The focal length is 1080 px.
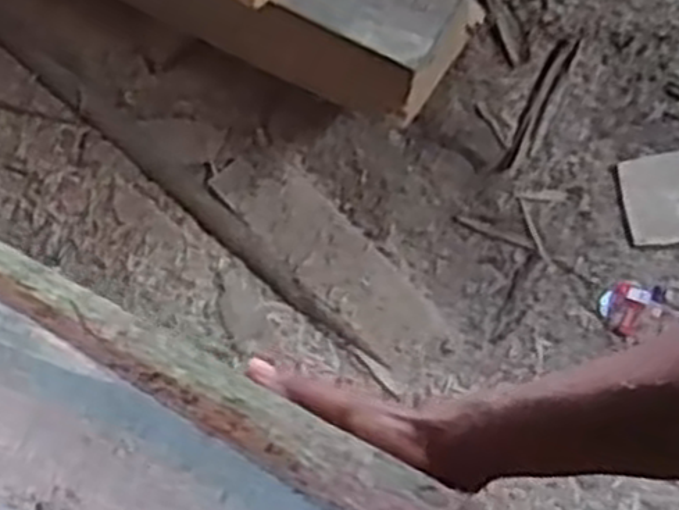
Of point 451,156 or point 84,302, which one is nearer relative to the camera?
point 84,302

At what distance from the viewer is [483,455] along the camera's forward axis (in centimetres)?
61.1

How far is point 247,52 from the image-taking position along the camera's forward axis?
160.1cm

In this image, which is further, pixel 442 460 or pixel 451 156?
pixel 451 156

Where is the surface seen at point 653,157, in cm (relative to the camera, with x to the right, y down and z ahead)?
(47.3, -14.6, 165.3)

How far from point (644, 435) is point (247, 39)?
44.62 inches

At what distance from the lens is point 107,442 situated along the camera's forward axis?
0.539 m

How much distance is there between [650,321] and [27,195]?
968 millimetres

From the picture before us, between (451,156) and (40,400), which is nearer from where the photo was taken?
(40,400)

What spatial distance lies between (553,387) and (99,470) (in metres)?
0.246

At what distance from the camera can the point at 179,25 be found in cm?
165.9

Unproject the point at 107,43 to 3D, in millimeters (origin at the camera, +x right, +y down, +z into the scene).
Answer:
(-378, -344, 1751)

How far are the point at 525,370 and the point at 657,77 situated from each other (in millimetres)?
503

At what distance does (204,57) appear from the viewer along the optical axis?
1697 mm

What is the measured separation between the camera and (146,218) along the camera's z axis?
1.688 meters

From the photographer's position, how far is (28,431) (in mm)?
544

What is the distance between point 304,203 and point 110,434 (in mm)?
1169

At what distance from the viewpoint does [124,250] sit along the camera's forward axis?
1.668 m

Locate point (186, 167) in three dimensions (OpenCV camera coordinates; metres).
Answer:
(-0.247, -0.141, 1.738)

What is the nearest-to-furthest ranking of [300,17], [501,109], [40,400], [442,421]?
[40,400], [442,421], [300,17], [501,109]

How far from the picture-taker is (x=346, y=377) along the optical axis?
5.238 ft

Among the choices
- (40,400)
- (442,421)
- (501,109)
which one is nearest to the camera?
(40,400)

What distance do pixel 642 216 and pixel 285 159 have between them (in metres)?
0.552
